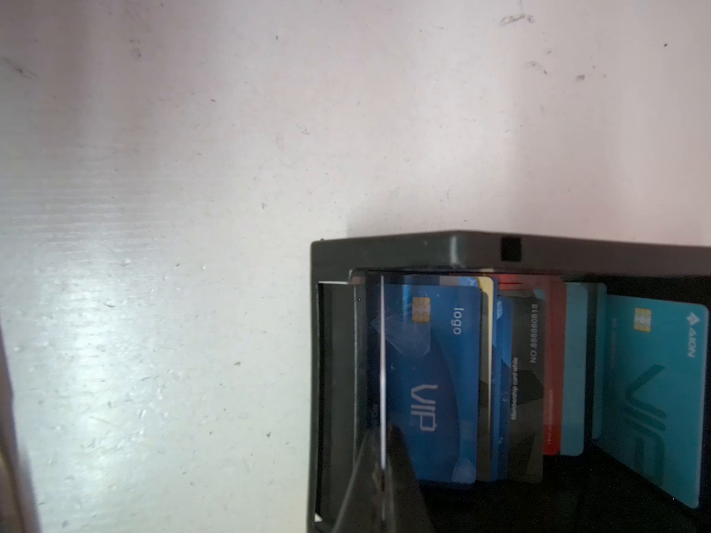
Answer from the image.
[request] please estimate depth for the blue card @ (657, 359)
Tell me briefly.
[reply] Estimated at 150mm.
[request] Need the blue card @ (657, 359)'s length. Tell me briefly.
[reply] About 84mm, I think.
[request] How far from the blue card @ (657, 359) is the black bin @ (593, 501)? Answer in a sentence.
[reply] The distance is about 71mm.
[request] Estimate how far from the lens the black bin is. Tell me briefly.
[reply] 141mm.
